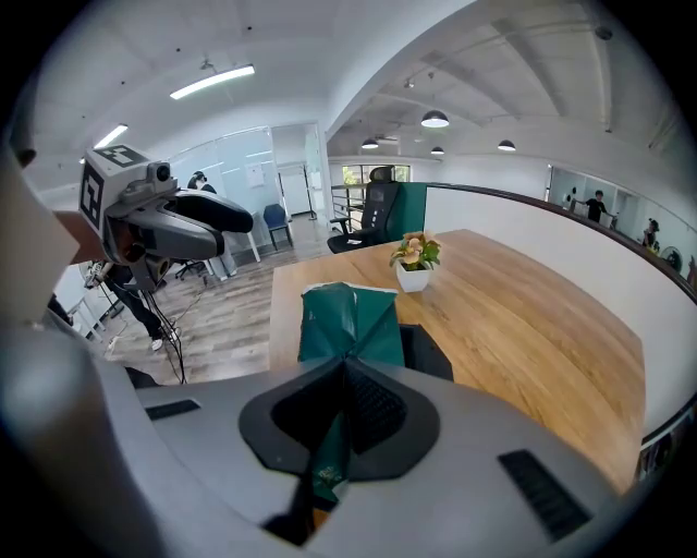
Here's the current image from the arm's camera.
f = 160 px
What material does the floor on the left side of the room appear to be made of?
Greyish wood or wood-look planks
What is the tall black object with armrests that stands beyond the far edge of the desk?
An office chair
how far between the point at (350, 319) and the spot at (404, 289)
0.322 metres
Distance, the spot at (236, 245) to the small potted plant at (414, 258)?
3.712 metres
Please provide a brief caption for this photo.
A robotic gripper grasps a green item above a desk in a bright, open office.
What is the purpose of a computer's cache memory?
Cache memory stores frequently used data close to the processor so that it can be accessed more quickly.
